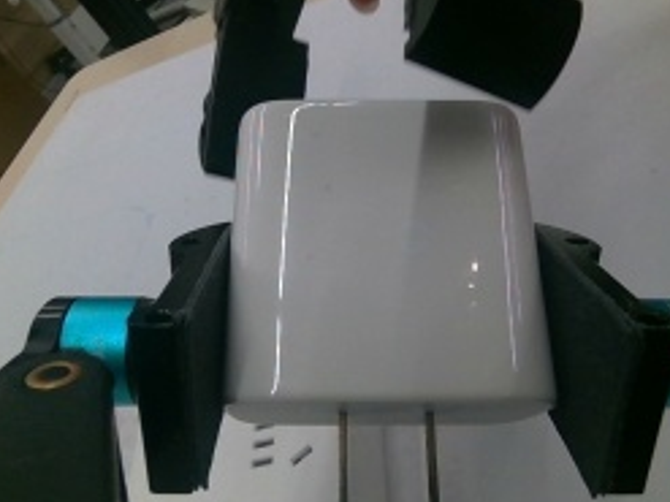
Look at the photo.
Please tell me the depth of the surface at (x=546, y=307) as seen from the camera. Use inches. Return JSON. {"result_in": 3.7}
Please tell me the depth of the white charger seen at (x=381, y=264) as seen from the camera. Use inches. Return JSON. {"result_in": 3.6}
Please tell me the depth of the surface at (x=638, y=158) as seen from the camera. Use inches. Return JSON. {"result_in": 9.3}
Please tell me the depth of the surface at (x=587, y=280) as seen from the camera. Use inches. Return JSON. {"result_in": 3.3}
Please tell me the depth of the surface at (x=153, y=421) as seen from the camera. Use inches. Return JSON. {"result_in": 3.0}
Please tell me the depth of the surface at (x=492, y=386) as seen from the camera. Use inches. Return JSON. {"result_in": 3.4}
